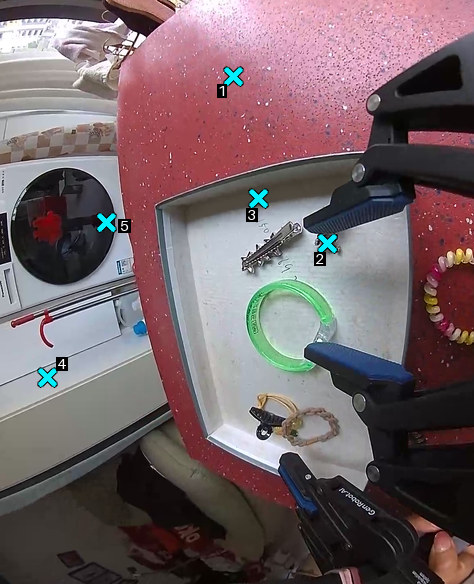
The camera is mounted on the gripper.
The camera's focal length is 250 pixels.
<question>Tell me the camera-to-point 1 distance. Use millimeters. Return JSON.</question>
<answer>{"result_mm": 171}</answer>
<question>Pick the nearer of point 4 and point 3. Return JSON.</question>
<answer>{"result": "point 3"}</answer>
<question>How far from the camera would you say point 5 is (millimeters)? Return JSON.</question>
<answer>{"result_mm": 1004}</answer>
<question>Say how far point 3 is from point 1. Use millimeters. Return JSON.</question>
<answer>{"result_mm": 128}</answer>
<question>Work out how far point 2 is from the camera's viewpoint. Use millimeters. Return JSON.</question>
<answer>{"result_mm": 164}</answer>
